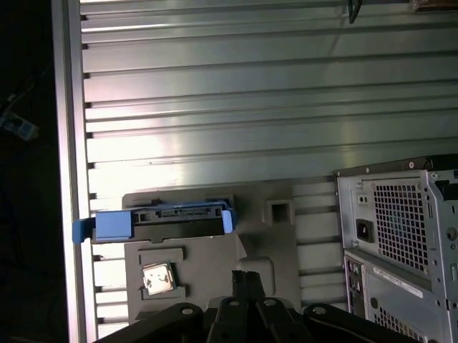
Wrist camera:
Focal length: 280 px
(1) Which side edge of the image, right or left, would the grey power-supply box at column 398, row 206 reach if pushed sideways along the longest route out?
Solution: Left
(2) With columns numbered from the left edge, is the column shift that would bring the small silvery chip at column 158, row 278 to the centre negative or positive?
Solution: Positive
